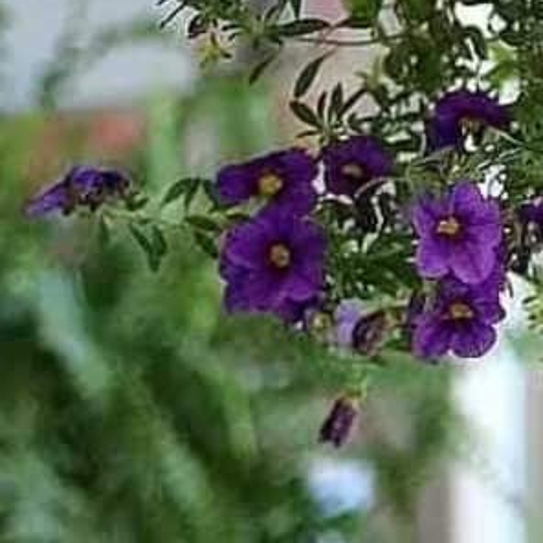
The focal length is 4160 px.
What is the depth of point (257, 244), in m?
1.237
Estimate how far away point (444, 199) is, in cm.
119.8
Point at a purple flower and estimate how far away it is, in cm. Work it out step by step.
Position in the image: (274, 263)
Endpoints: (235, 312), (309, 217)
Apparent size = √((309 - 235)² + (312 - 217)²) = 120 px
Real size ≈ 3.6 cm
Distance = focal length · real size / apparent size = 4160 · 3.6 / 120 = 124.8 cm
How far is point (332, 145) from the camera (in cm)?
126.9
